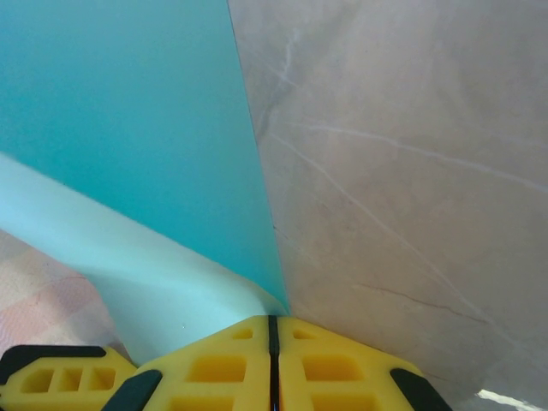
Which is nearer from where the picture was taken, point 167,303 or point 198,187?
point 198,187

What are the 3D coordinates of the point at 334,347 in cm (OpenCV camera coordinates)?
(1.4, 3.0, 7.1)

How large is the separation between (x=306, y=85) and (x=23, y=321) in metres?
0.289

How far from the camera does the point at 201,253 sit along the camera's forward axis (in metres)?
0.094

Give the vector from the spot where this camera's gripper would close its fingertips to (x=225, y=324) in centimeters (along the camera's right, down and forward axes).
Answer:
(-1.5, 0.1, 1.1)

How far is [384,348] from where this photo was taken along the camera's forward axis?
0.245 ft

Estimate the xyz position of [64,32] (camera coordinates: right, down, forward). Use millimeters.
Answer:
(-54, -46, 88)

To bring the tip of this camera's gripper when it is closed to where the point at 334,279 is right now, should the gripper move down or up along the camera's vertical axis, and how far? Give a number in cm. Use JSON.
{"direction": "up", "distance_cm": 1.9}

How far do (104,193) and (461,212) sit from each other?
3.87 inches

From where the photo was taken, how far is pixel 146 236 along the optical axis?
105mm

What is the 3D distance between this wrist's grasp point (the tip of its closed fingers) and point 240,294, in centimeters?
1.4

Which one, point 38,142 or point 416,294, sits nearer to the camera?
point 416,294

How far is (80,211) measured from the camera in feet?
0.388

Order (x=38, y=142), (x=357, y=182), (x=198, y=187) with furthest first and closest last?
1. (x=38, y=142)
2. (x=198, y=187)
3. (x=357, y=182)

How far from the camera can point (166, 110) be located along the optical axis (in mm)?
80

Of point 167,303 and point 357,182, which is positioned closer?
point 357,182

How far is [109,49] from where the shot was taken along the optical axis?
0.083 metres

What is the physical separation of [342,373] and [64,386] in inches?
5.06

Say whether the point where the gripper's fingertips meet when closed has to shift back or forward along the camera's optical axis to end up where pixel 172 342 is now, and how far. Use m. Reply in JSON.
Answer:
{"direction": "forward", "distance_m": 0.035}

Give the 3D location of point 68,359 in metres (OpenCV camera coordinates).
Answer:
(-0.088, 0.067, 0.146)

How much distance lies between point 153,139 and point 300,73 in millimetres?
44

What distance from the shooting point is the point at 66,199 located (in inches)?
4.71

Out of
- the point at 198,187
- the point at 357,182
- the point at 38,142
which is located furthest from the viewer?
the point at 38,142

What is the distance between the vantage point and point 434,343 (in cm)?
6.7

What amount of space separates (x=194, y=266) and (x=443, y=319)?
2.57 inches

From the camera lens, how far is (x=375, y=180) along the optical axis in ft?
0.200
